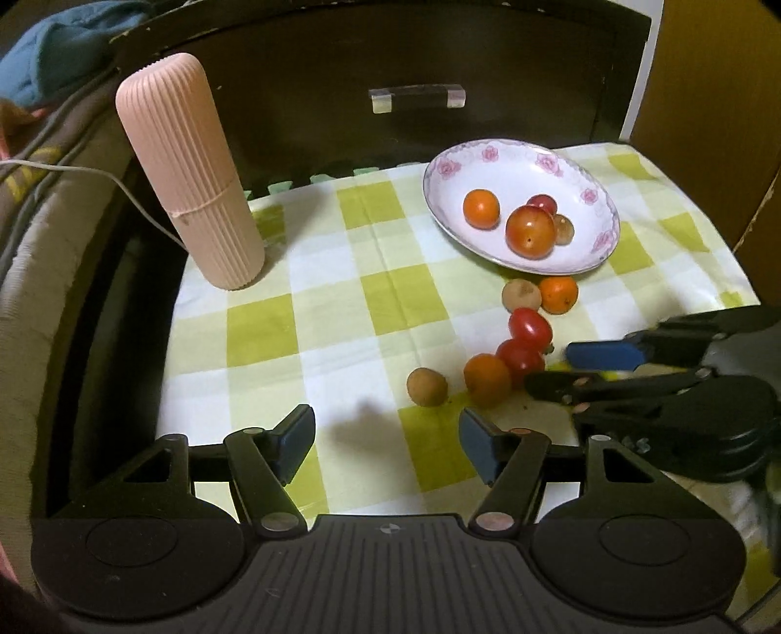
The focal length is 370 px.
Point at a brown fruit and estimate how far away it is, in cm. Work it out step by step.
Pixel: (427, 386)
Endpoints: (406, 387), (447, 387)
Span in pixels = 447 - 406 = 41 px
Real span ≈ 2.6 cm
Depth = focal length · real span / span in pixels = 370 · 2.6 / 41 = 23.5 cm
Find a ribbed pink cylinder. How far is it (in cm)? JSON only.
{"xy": [166, 110], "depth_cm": 14.7}
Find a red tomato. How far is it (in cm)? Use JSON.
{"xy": [530, 326], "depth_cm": 24.0}
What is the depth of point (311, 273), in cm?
29.8
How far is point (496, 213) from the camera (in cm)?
29.4
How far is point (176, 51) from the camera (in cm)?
21.0
